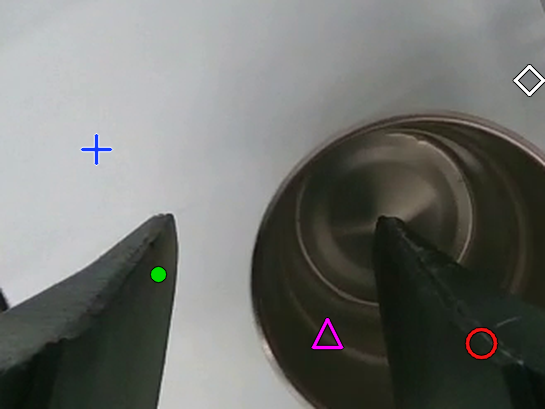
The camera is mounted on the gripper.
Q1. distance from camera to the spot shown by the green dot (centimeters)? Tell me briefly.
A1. Around 12.1 centimetres.

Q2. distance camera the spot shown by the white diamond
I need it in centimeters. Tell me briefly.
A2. It's 21.8 centimetres away.

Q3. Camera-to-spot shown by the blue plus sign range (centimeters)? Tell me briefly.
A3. Somewhere near 23.2 centimetres.

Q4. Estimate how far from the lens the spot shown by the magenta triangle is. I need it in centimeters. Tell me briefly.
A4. Looks like 19.0 centimetres.

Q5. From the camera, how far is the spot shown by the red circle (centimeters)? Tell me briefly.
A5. Close to 7.6 centimetres.

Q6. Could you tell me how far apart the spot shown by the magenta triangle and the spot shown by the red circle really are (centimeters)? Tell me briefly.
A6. It's about 11.6 centimetres.

